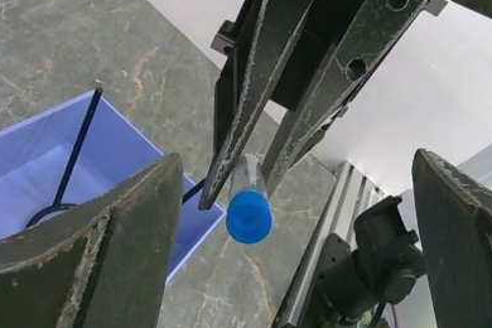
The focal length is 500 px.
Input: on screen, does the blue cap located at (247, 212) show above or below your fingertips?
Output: below
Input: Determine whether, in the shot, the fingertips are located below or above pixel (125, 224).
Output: above
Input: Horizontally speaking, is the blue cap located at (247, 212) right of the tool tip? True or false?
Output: false
